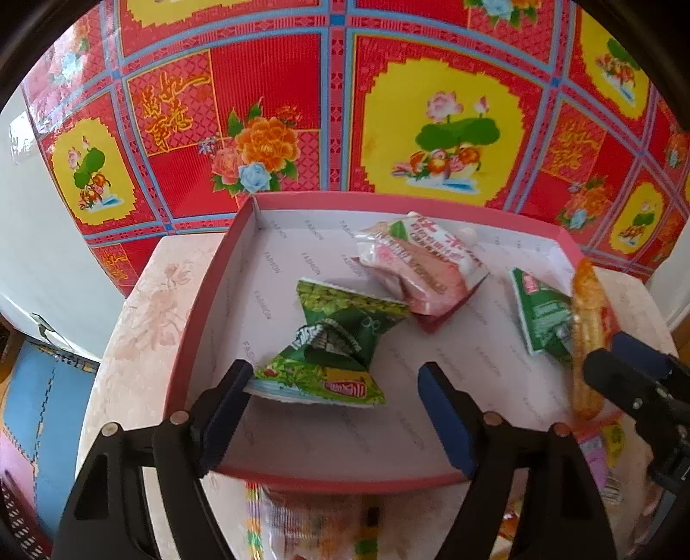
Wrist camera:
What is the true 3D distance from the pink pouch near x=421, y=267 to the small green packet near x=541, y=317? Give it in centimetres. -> 8.3 cm
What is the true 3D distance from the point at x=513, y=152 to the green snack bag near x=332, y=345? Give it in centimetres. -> 17.9 cm
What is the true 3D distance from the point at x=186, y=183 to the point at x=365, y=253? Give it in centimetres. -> 14.2 cm
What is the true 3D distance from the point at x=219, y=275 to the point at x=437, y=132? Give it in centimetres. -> 15.9 cm
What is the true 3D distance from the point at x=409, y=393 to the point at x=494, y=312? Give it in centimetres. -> 8.4 cm
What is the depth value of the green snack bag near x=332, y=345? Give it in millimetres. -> 103 mm
